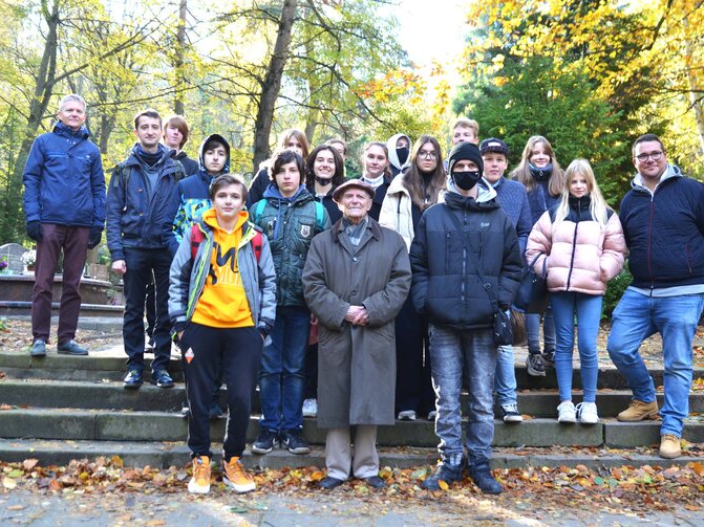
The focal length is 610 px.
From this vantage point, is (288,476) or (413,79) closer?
(288,476)

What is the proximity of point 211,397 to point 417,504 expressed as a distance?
170 centimetres

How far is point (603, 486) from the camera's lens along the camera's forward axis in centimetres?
448

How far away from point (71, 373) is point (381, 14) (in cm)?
1267

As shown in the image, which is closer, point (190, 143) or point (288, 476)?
point (288, 476)

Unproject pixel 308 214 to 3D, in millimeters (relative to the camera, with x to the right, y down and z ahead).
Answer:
(-343, -393, 4839)

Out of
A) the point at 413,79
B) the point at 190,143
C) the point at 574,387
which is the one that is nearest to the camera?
the point at 574,387

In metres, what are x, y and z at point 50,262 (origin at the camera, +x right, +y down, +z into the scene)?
(-2.81, -0.01, 5.69)

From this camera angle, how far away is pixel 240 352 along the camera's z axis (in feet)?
14.1

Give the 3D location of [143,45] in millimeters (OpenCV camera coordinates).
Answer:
(-4714, -4928, 13745)

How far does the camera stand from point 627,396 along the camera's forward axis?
5529 mm

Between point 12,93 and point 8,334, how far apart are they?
13580 millimetres

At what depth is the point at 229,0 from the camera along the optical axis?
48.4 feet

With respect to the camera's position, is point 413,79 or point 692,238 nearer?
point 692,238

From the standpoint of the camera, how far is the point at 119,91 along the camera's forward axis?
1917 cm

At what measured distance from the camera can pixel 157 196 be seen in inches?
211

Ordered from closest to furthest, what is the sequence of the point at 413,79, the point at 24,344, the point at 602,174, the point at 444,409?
1. the point at 444,409
2. the point at 24,344
3. the point at 602,174
4. the point at 413,79

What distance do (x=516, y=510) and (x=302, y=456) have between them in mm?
1636

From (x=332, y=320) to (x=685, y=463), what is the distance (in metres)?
3.09

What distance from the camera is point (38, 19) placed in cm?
1670

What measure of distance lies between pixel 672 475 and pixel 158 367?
4.31 meters

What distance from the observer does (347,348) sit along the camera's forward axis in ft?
14.6

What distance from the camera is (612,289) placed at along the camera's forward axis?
35.6ft
